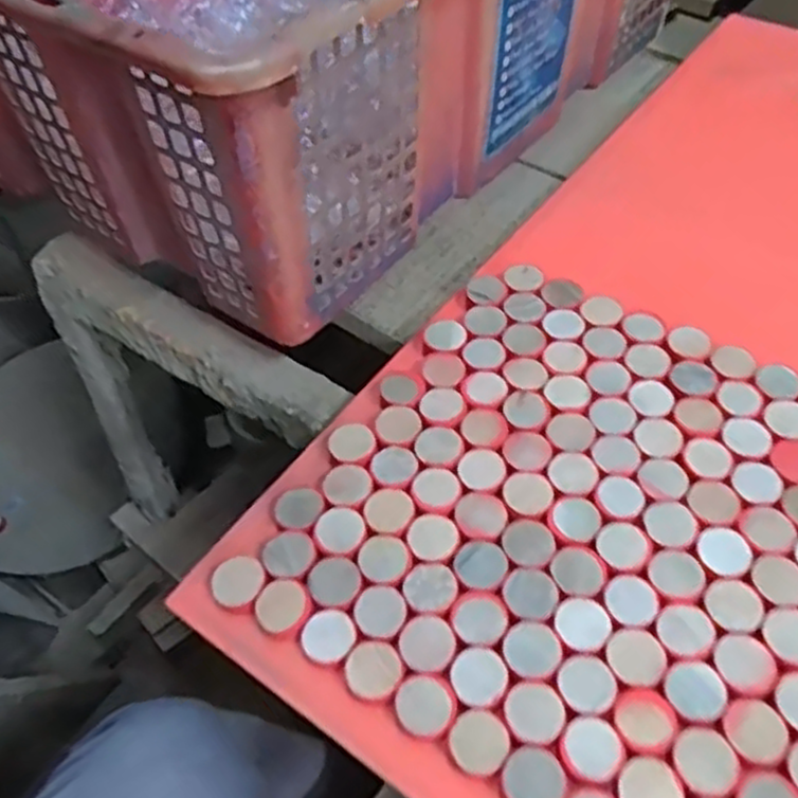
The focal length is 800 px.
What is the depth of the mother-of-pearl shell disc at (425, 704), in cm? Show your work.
Edge pixels: (426, 675), (426, 740)
Actual span ≈ 2.4 cm
Span in the image = 740 - 675 = 65 px
Distance = focal length × actual span / span in the image = 800 × 2.4 / 65 = 29.5 cm
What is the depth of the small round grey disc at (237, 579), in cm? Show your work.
Edge pixels: (209, 582), (265, 582)
Actual span ≈ 2.3 cm
Span in the image = 265 - 209 = 56 px
Distance = focal length × actual span / span in the image = 800 × 2.3 / 56 = 32.9 cm
